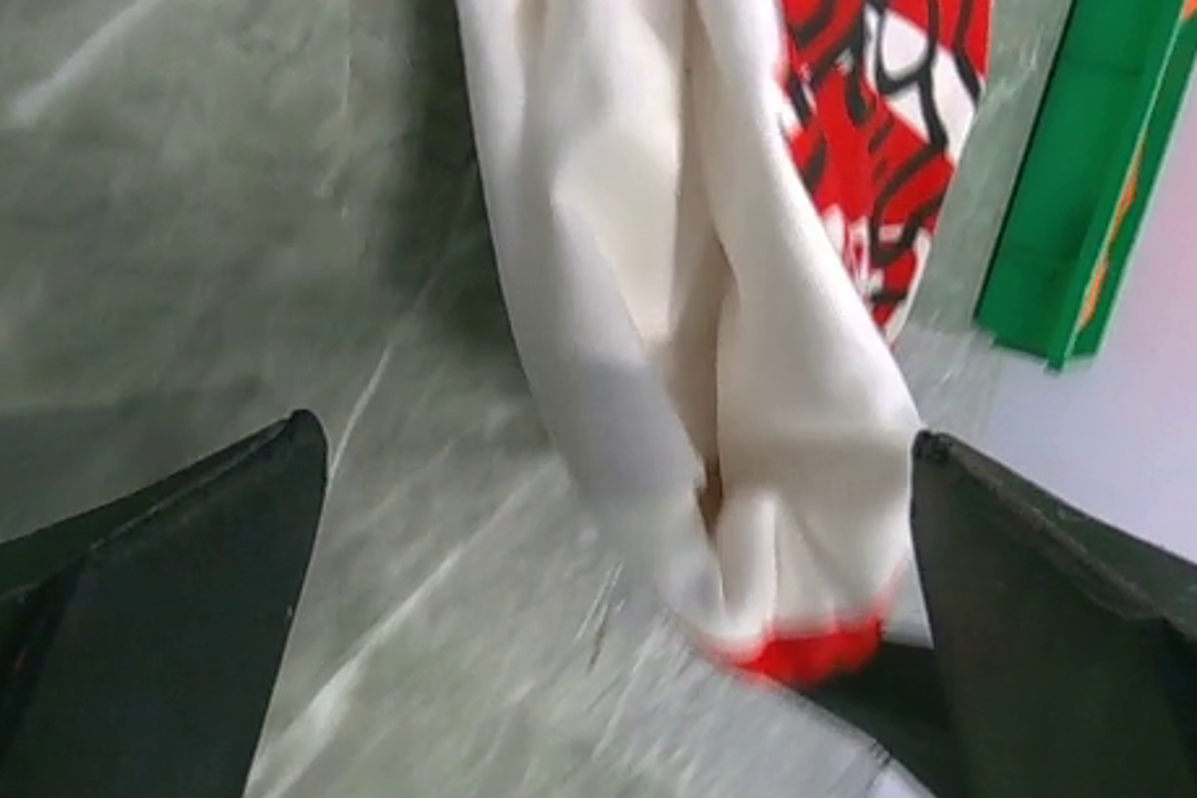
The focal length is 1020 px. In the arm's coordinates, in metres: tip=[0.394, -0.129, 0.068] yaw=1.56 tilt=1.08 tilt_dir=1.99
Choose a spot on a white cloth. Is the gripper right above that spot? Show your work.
White cloth: at (705, 288)
Spot straight below the gripper: (337, 347)
Offset right in the image ≈ 0.037 m
Offset up in the image ≈ 0.008 m
Image right, in the arm's axes = (cos(yaw), sin(yaw)) = (cos(1.56), sin(1.56)) = (0.011, 1.000)
Image up, in the arm's axes = (-sin(yaw), cos(yaw)) = (-1.000, 0.011)
Move = offset right × image right + offset up × image up = 0.037 × (0.011, 1.000) + 0.008 × (-1.000, 0.011) = (-0.008, 0.037) m
New position = tip + move = (0.394, -0.129) + (-0.008, 0.037) = (0.386, -0.092) m
Distance to move = √((-0.008)² + 0.037²) = 0.038 m
Lined up (within 0.02 m)? 0.038 ≥ 0.02, so no
